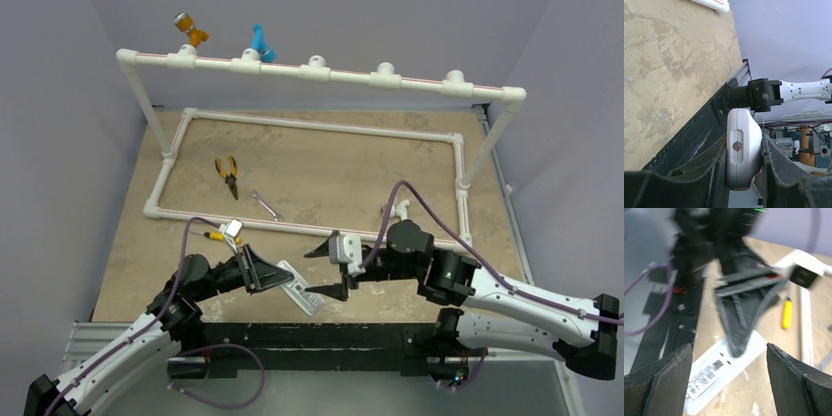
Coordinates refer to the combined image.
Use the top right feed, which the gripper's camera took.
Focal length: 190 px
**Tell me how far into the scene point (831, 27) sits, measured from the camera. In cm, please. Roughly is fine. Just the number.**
63

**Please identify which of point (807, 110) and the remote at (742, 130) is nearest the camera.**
remote at (742, 130)

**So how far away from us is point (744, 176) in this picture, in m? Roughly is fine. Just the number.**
0.11

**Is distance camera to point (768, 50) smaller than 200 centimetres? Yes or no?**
Yes.

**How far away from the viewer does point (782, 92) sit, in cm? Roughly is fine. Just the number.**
48

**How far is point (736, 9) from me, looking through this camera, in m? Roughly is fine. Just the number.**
0.71

